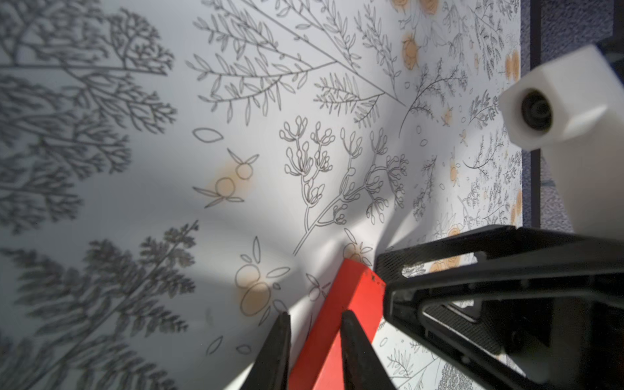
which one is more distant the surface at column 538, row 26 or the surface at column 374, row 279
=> The surface at column 538, row 26.
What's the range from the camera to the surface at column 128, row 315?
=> 6.6 cm.
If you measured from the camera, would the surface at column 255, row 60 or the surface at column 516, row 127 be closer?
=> The surface at column 255, row 60.
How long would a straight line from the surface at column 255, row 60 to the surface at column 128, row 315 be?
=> 9.0 cm.
